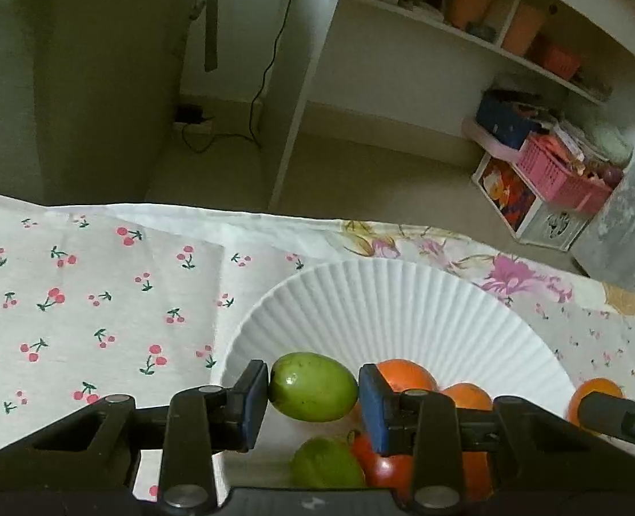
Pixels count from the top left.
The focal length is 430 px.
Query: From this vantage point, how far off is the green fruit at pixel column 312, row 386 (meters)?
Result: 0.146 m.
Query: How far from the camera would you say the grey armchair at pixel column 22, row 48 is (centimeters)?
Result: 17.8 cm.
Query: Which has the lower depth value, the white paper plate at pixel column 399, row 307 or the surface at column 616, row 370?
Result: The white paper plate at pixel column 399, row 307.
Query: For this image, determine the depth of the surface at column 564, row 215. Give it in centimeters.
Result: 107.8 cm.
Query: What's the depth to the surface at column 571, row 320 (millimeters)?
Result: 353 mm.
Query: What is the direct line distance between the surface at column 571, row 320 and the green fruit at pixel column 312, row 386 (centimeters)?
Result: 32.1 cm.
